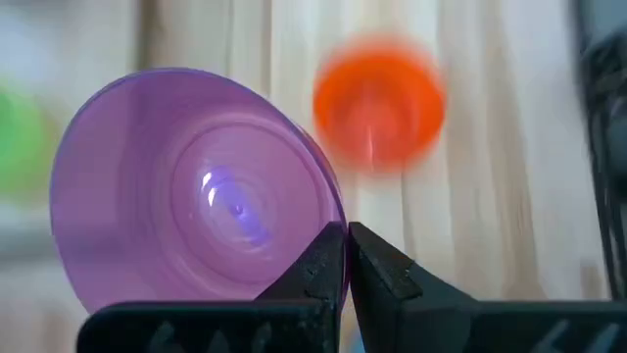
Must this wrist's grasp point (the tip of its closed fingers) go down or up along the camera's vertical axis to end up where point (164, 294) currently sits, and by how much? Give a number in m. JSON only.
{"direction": "down", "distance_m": 0.028}

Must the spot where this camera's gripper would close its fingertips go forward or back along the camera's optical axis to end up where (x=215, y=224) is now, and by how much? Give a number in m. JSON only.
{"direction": "forward", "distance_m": 0.025}

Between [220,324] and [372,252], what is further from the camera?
[372,252]

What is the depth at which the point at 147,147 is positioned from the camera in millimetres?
130

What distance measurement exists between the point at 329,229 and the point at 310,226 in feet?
0.10

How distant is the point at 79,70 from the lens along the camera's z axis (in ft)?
0.95

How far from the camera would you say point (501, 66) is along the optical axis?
0.33 metres

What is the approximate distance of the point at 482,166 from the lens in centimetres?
31.9

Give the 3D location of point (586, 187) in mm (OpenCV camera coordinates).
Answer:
(270, 8, 314)

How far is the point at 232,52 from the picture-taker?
0.34 metres

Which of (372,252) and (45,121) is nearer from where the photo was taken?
(372,252)

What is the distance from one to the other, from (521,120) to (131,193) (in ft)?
1.16

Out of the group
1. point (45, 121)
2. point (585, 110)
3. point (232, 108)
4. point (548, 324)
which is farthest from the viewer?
point (585, 110)

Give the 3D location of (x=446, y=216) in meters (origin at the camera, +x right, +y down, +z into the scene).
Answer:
(0.128, 0.036, 0.313)

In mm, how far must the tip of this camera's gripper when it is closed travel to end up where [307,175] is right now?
31

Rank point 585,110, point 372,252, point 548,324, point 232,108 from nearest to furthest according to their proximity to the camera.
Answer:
point 548,324, point 372,252, point 232,108, point 585,110

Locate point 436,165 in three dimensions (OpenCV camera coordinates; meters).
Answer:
(0.121, -0.015, 0.319)

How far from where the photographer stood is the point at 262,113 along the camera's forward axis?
126 millimetres

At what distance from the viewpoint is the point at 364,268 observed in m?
0.08

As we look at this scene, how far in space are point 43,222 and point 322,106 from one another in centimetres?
27.1

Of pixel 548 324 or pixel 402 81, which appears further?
pixel 402 81

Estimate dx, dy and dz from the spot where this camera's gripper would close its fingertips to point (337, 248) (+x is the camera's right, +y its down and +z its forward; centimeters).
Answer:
(-0.5, -0.1, -2.7)

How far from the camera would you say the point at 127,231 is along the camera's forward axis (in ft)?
0.43

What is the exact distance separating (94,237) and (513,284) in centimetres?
34.1

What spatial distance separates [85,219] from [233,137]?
0.221ft

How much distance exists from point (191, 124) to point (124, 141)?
0.090 ft

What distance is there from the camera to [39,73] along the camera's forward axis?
290 millimetres
